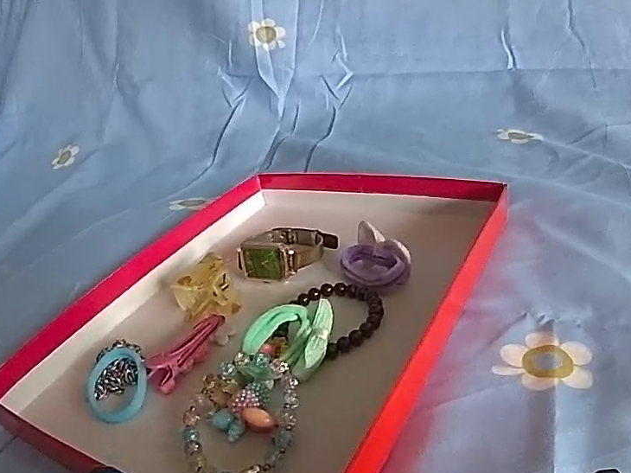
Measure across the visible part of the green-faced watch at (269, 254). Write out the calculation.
Real size ≈ 5.4 cm
Edge pixels: (238, 254), (321, 254)
Apparent size = 321 - 238 = 83 px
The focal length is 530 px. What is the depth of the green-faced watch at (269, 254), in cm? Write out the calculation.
Depth = focal length × real size / apparent size = 530 × 5.4 / 83 = 34.5 cm
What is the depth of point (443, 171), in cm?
41.4
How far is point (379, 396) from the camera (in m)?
0.233
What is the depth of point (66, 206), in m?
0.522
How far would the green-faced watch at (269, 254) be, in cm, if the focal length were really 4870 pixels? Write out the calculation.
Depth = focal length × real size / apparent size = 4870 × 5.4 / 83 = 316.8 cm
